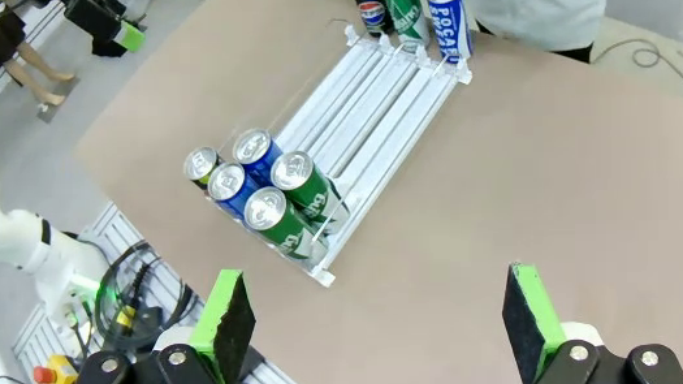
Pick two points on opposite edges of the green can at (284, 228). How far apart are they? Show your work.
Actual span ≈ 4.9 cm
Edges: (270, 243), (300, 213)
Span in the image = √((300 - 270)² + (243 - 213)²) = 42 px
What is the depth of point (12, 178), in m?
2.417
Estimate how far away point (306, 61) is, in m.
0.835
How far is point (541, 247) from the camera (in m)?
0.540
